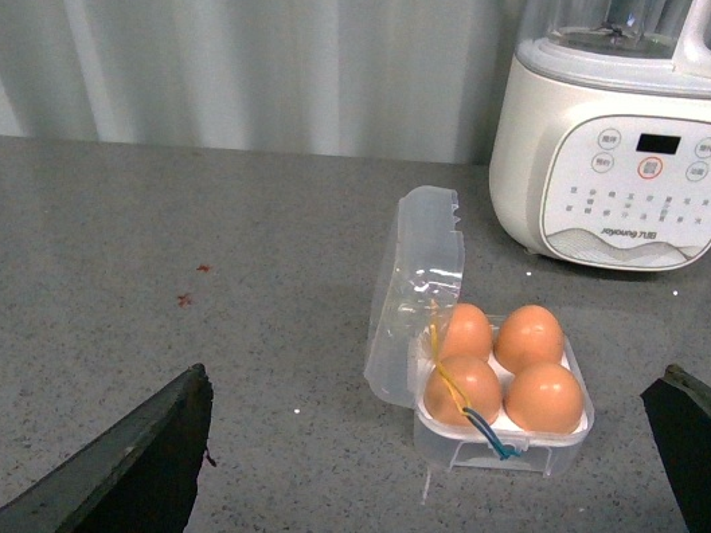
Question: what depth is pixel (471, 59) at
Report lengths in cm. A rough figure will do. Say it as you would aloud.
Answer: sixty-three centimetres

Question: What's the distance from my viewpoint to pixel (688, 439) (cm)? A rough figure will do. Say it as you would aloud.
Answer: eight centimetres

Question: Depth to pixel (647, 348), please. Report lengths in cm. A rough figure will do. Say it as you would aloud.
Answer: thirty-nine centimetres

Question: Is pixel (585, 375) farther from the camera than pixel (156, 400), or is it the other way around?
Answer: pixel (585, 375)

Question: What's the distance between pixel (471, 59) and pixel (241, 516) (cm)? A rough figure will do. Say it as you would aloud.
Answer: fifty-five centimetres

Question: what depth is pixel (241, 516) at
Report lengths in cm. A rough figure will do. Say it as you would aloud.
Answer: twenty-seven centimetres

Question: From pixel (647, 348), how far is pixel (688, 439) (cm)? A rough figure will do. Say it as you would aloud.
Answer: thirty-five centimetres

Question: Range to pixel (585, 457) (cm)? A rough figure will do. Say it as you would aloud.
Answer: thirty centimetres

